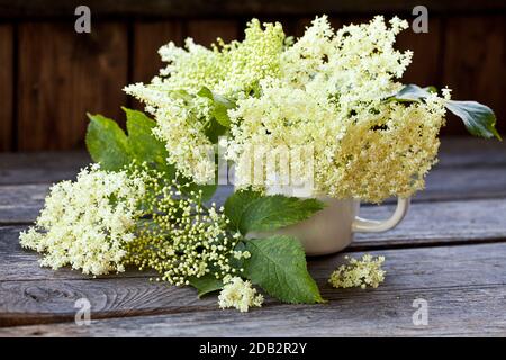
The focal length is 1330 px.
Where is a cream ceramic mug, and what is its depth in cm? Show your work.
Pixel: (336, 225)
Endpoints: (249, 236), (407, 210)
Span in pixels = √((407 − 249)² + (236 − 210)²) = 160 px
Physical span ≈ 12.3 cm
Depth = focal length × physical span / span in pixels = 1330 × 12.3 / 160 = 102.2 cm
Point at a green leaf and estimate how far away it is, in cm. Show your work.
Pixel: (461, 109)
Endpoints: (401, 89), (499, 135)
Span in pixels = √((499 − 401)² + (135 − 89)²) = 108 px
Physical span ≈ 7.9 cm
Depth = focal length × physical span / span in pixels = 1330 × 7.9 / 108 = 97.3 cm
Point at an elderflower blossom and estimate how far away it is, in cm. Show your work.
Pixel: (87, 222)
Endpoints: (41, 261), (138, 179)
Span in pixels = √((138 − 41)² + (261 − 179)²) = 127 px
Physical span ≈ 9.4 cm
Depth = focal length × physical span / span in pixels = 1330 × 9.4 / 127 = 98.4 cm
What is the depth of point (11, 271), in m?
0.972
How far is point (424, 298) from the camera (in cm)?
95.9
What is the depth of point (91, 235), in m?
0.956
